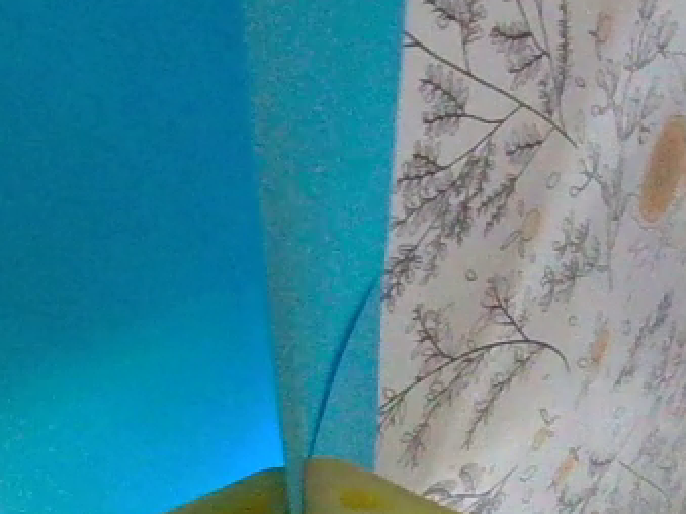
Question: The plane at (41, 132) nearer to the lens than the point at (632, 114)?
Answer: Yes

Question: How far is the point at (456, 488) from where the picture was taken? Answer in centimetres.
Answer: Approx. 22.7 cm

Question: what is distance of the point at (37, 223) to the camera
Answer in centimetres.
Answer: Approx. 8.8 cm

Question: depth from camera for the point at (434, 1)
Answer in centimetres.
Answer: Approx. 14.7 cm

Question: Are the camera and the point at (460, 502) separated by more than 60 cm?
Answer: No

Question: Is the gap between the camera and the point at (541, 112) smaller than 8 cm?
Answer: No

